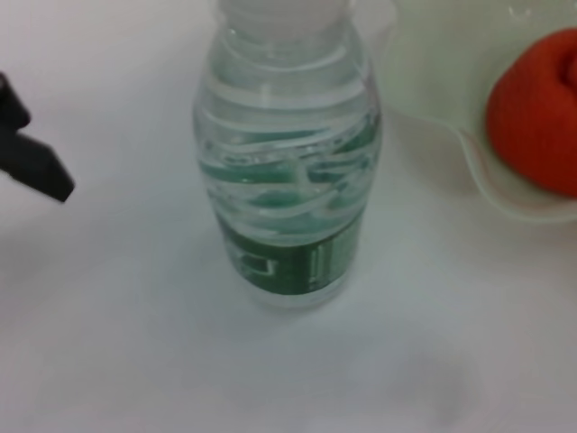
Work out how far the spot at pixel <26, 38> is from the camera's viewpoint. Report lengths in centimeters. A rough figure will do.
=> 33 centimeters
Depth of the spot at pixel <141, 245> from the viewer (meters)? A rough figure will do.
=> 0.27 meters
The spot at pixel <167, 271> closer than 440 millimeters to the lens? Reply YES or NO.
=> YES
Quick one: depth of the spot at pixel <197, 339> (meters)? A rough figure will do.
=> 0.25 meters
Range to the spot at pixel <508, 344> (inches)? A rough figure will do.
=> 10 inches
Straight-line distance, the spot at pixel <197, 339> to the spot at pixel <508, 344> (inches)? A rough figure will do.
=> 5 inches
